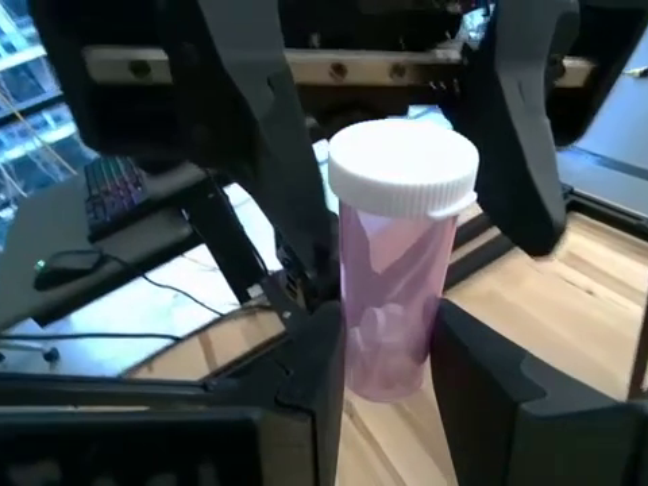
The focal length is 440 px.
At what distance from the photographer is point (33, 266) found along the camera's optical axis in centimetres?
80.0

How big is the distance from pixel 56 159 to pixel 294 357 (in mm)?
3592

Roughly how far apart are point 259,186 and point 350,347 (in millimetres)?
47

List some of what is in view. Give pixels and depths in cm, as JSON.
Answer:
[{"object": "white cap", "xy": [402, 170], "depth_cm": 7.3}]

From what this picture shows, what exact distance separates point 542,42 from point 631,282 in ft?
1.48

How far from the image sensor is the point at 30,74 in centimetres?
293.0

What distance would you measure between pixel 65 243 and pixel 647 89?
117.40 inches

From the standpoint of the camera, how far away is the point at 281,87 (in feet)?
0.36

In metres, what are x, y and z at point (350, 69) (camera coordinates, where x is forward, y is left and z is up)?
(0.142, -0.009, 0.056)

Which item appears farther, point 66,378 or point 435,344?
point 66,378

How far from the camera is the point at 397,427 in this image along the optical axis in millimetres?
427

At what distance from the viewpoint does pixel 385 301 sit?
3.41 inches

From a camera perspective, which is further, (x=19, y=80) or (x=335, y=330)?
(x=19, y=80)

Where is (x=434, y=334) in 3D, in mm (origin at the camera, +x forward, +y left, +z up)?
(94, -24, -20)

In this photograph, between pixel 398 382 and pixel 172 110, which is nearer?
pixel 398 382

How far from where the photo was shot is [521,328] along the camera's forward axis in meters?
0.47

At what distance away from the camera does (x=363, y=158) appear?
77mm

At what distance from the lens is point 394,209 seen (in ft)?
0.24
